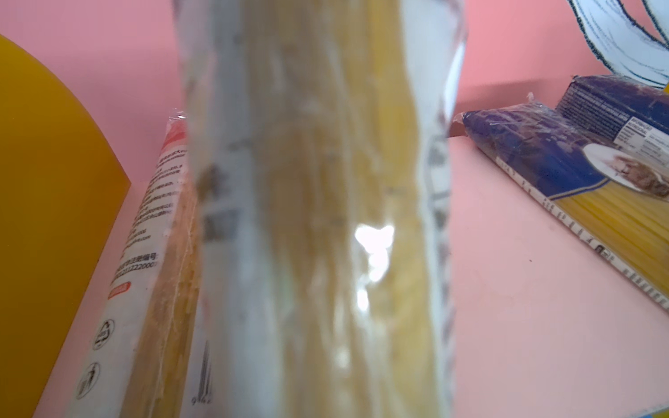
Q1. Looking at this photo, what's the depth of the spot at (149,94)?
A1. 289 millimeters

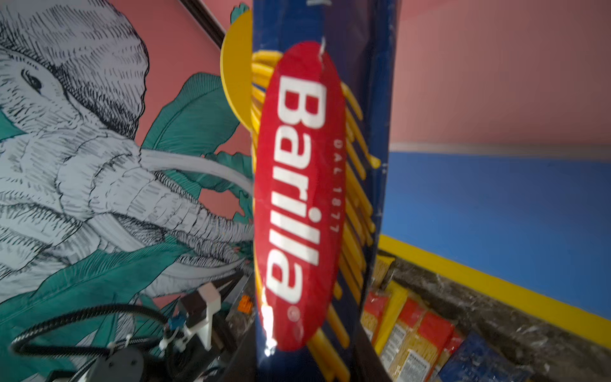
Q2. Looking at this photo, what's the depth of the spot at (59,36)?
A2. 457 millimeters

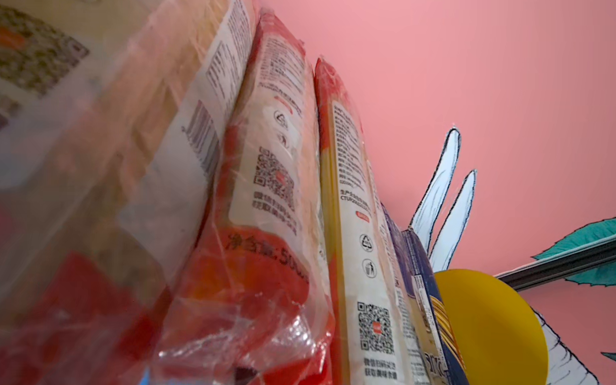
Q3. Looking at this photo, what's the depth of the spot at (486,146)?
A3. 485 millimeters

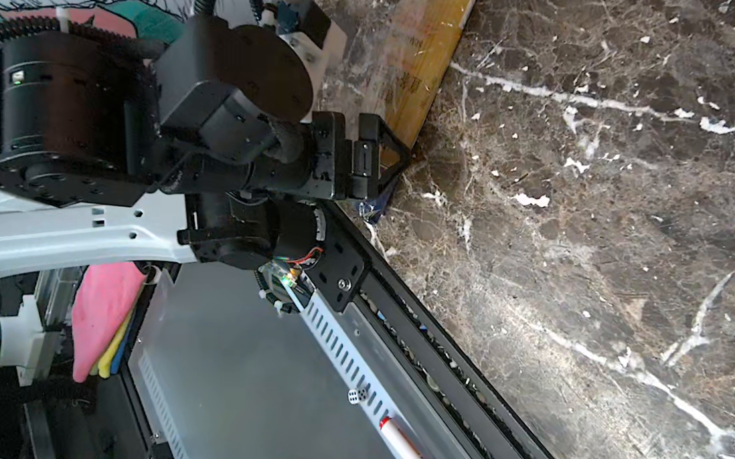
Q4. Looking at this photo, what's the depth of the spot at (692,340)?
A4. 268 millimeters

